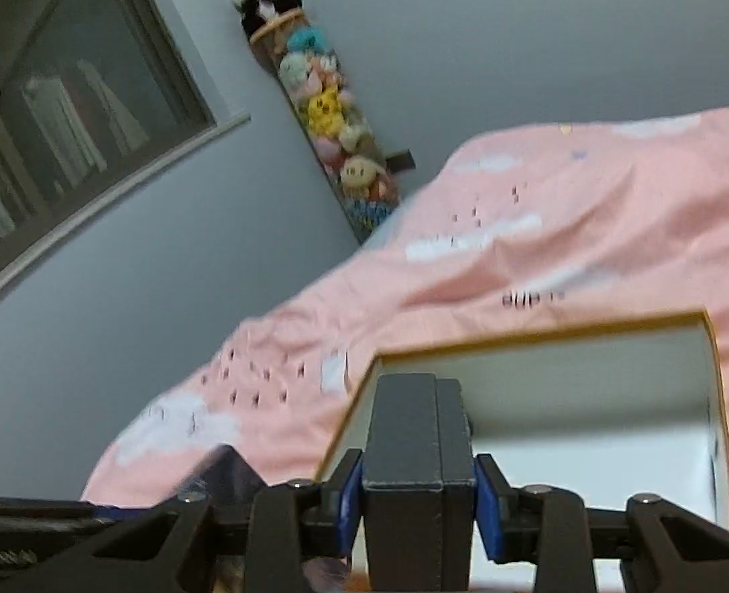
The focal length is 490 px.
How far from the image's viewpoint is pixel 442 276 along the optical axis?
0.661m

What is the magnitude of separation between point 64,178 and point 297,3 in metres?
1.186

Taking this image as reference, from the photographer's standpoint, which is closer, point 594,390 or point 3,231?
point 594,390

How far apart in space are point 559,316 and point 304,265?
1.685m

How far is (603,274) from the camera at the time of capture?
21.58 inches

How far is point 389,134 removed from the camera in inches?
86.83

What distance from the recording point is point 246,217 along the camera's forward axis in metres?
1.899

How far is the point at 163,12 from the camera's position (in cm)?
169.1

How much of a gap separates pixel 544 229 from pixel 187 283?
1332 mm

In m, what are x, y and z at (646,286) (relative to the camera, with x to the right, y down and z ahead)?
(0.296, -0.016, 0.472)

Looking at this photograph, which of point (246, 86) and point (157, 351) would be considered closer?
point (157, 351)

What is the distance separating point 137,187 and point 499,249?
4.378 feet

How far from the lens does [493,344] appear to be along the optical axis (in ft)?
1.340

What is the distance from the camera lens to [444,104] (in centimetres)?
200.3

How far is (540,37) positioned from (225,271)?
1473mm

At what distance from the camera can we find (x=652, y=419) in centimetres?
37.9

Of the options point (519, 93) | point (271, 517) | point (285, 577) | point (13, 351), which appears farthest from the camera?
point (519, 93)

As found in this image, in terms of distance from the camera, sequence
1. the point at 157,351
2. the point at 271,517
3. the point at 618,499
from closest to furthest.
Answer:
the point at 271,517 → the point at 618,499 → the point at 157,351

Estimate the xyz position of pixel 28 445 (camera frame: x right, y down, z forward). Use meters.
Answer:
(-0.958, 0.380, 1.133)

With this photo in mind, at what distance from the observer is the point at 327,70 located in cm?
198.5

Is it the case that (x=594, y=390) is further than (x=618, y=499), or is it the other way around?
(x=594, y=390)

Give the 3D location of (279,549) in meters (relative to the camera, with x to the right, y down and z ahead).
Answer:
(-0.014, 0.038, 0.070)

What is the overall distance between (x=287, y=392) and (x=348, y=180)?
1.645m
